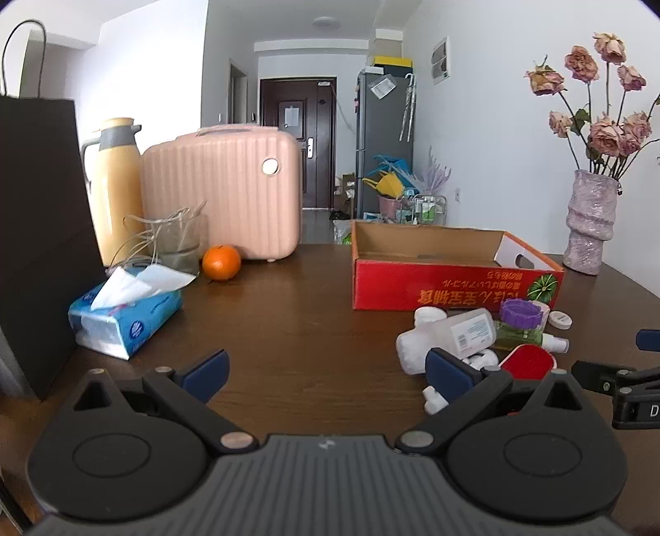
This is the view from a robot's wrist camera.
1. Give me the range from the camera to the point at <466, 519>.
Options: 6 centimetres | 10 centimetres | 2 centimetres | 3 centimetres
3 centimetres
2. what is distance of the point at <324, 52> to the camera
Options: 383 centimetres | 646 centimetres | 1089 centimetres
383 centimetres
3. I'd like the distance from the camera to the point at <302, 100>.
Options: 419 centimetres | 1428 centimetres | 773 centimetres | 227 centimetres
419 centimetres
4. Can you estimate how far the point at <345, 193> is from the point at <343, 49>?
Options: 226 centimetres | 1126 centimetres | 386 centimetres | 660 centimetres
226 centimetres
